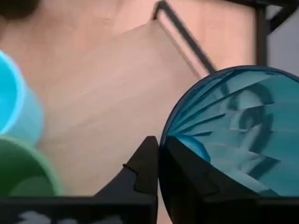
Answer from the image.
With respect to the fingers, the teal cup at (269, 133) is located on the right.
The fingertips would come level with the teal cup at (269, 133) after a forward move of 2 centimetres.
